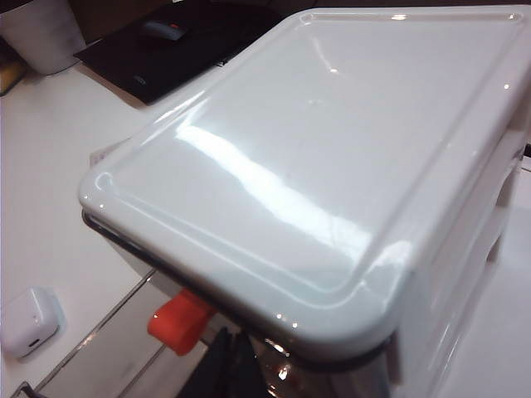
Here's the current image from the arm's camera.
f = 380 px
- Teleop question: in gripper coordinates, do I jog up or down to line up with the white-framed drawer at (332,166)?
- It's up.
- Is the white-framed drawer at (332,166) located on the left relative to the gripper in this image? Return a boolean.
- false
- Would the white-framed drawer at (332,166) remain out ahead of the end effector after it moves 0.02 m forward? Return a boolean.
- true
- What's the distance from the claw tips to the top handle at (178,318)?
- About 3.2 cm from the top handle at (178,318).
